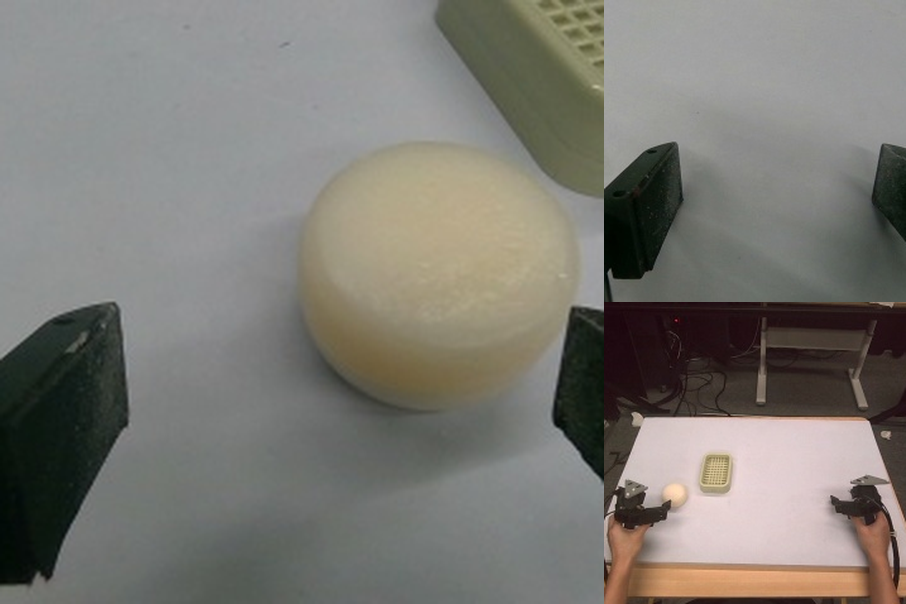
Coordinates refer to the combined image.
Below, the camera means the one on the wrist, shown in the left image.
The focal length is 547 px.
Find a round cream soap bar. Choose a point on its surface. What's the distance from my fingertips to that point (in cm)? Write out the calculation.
Where the fingertips would meet: pixel (336, 333), depth ~ 11.2 cm
Round cream soap bar: pixel (441, 288), depth ~ 11.6 cm
Ahead = object depth - fingertip depth = 11.6 - 11.2 = 0.4 cm
Right of the fingertips ~ 2.3 cm
Down from the fingertips ~ -0.9 cm
Straight-line distance = sqrt(ahead**2 + right**2 + down**2) = sqrt(0.4**2 + 2.3**2 + (-0.9)**2) = 2.5 cm
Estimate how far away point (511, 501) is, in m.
0.128
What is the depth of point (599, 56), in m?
0.188
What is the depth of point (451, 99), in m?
0.201
